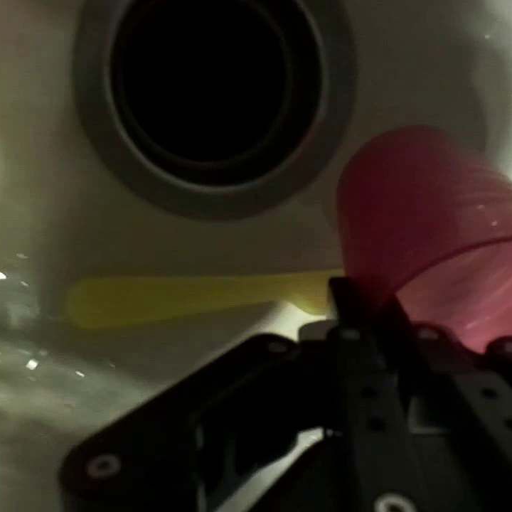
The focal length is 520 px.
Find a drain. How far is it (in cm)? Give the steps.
Location: (215, 57)
Opposite edges: (113, 93), (320, 93)
Size in pixels = 320 - 113 = 207 px
Actual size ≈ 8.4 cm
Depth = focal length · actual size / size in pixels = 520 · 8.4 / 207 = 21.1 cm
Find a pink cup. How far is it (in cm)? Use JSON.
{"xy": [454, 244], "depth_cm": 12.9}
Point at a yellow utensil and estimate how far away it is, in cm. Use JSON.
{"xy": [110, 301], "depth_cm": 21.9}
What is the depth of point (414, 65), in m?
0.224
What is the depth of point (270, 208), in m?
0.227
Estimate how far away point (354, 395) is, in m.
0.096
